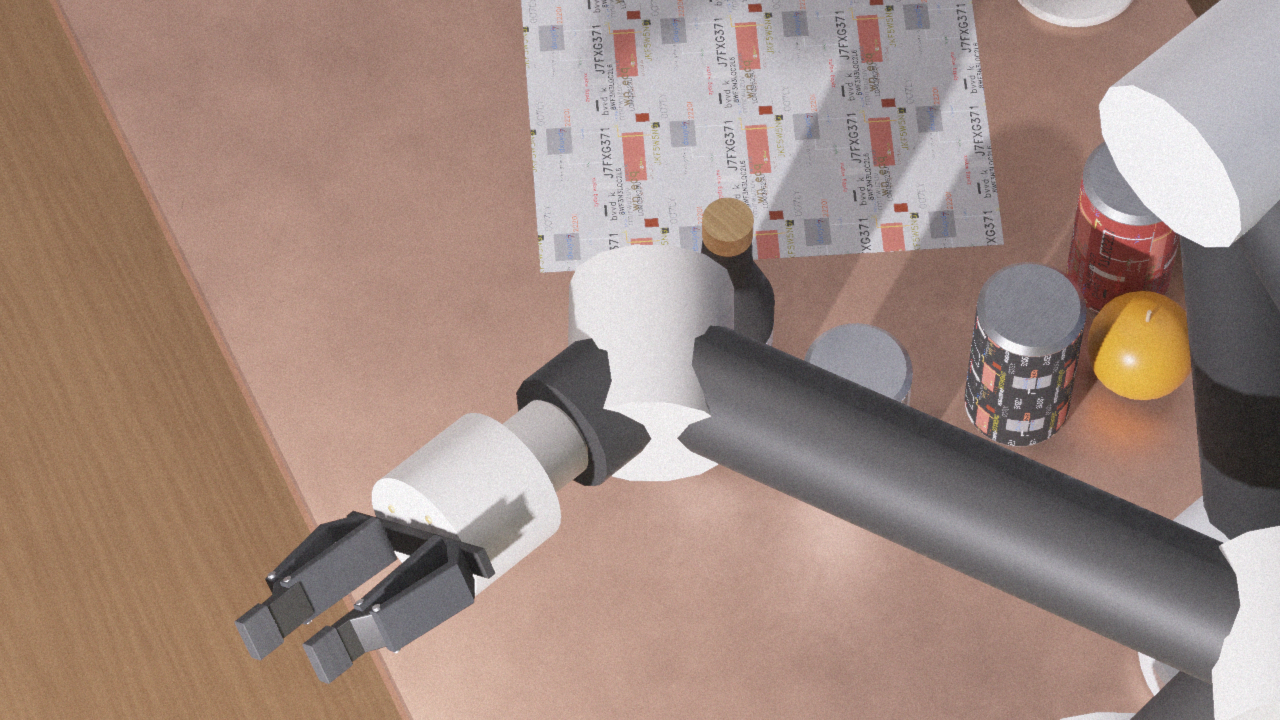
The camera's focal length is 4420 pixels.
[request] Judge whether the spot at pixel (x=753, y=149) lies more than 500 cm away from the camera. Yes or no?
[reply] no
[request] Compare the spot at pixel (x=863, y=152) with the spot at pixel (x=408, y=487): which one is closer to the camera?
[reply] the spot at pixel (x=408, y=487)
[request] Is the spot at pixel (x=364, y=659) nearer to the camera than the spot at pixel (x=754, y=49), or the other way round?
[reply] the spot at pixel (x=754, y=49)
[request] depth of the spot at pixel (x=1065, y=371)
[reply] around 268 cm
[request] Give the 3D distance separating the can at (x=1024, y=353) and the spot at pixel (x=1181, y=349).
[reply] around 13 cm
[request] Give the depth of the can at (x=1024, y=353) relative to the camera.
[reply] around 265 cm
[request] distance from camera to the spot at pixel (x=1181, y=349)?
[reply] around 273 cm
